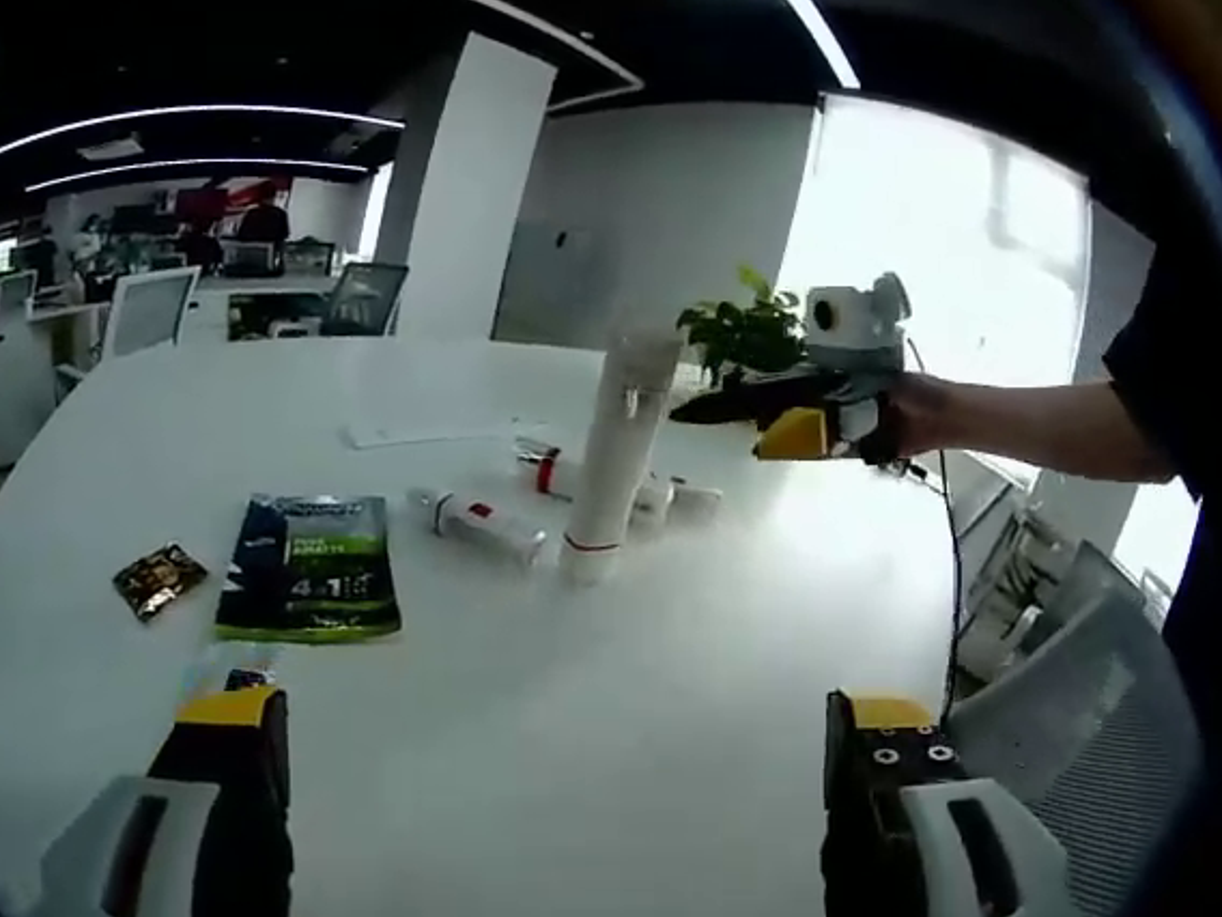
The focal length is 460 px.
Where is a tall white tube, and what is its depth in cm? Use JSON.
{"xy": [640, 364], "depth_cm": 26.4}
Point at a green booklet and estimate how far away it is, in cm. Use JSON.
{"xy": [308, 580], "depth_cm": 25.9}
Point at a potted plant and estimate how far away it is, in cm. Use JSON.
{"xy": [758, 336], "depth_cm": 92.5}
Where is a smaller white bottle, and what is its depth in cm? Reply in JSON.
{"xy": [467, 519], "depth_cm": 32.9}
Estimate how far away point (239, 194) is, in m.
3.43
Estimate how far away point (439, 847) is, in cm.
14.2
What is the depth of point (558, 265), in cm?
316.7
